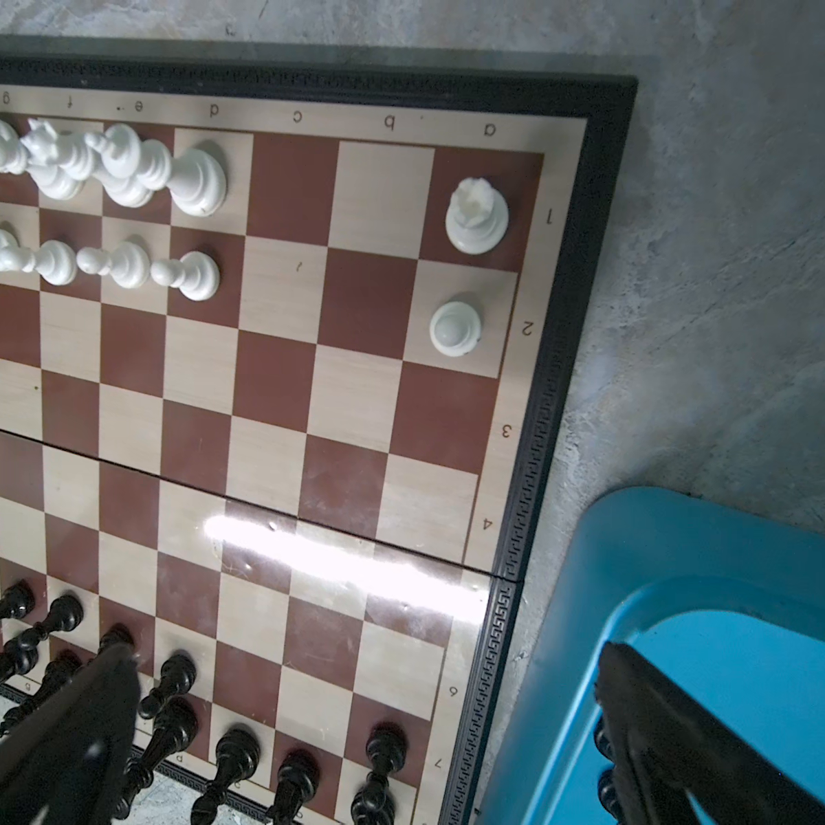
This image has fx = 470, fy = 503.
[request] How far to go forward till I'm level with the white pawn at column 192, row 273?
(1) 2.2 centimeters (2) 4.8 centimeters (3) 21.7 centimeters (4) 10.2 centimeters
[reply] (4) 10.2 centimeters
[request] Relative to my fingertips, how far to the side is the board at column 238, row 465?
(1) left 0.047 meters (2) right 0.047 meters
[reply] (1) left 0.047 meters
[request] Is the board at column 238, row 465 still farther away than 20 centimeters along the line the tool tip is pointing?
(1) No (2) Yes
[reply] (1) No
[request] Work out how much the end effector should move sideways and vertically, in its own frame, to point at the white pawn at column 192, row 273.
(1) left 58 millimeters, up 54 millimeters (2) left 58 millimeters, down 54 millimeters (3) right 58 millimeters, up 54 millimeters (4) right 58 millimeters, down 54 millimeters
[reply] (1) left 58 millimeters, up 54 millimeters
